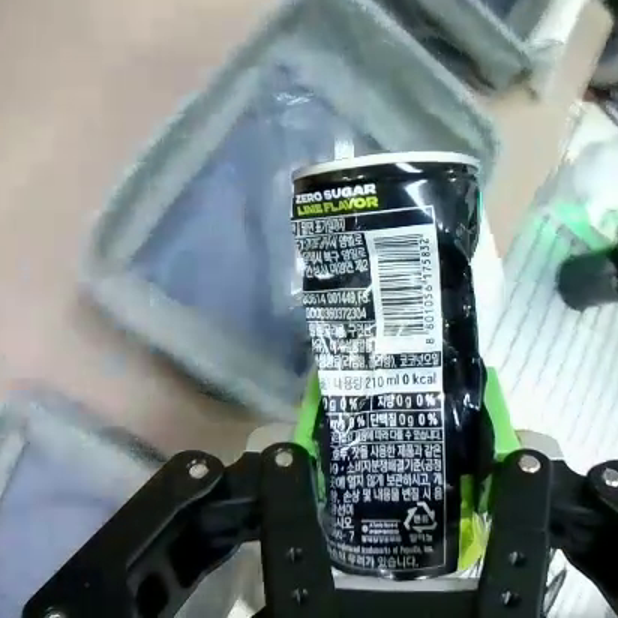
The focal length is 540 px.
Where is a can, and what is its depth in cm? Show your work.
Pixel: (384, 224)
Edge pixels: (317, 368), (482, 363)
Size in the image = sqrt((482 - 317)^2 + (368 - 363)^2) = 165 px
Physical size: about 4.2 cm
Distance = focal length * physical size / size in the image = 540 * 4.2 / 165 = 13.7 cm
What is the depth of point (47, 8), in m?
0.395
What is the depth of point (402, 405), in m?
0.131
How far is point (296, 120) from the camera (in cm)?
46.3
